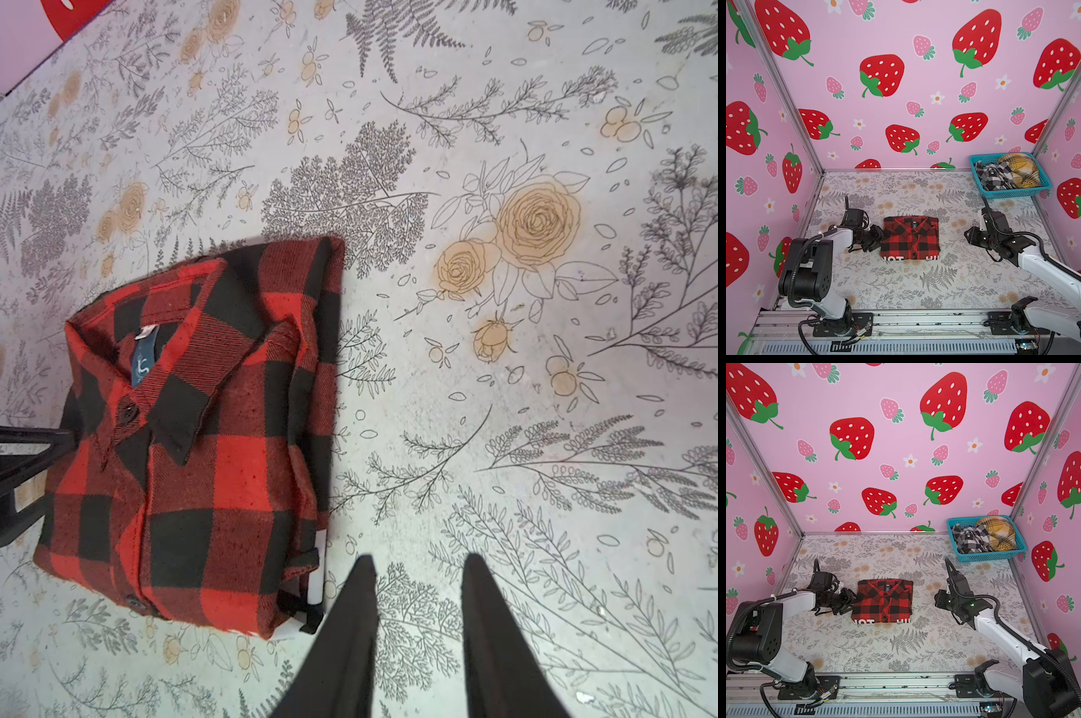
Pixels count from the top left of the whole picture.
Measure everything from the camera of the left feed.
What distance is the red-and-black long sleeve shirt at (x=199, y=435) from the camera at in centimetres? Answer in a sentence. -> The red-and-black long sleeve shirt at (x=199, y=435) sits about 24.3 centimetres away.
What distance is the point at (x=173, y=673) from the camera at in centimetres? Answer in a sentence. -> The point at (x=173, y=673) sits about 30.1 centimetres away.
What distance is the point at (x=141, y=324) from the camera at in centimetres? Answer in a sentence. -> The point at (x=141, y=324) sits about 27.7 centimetres away.
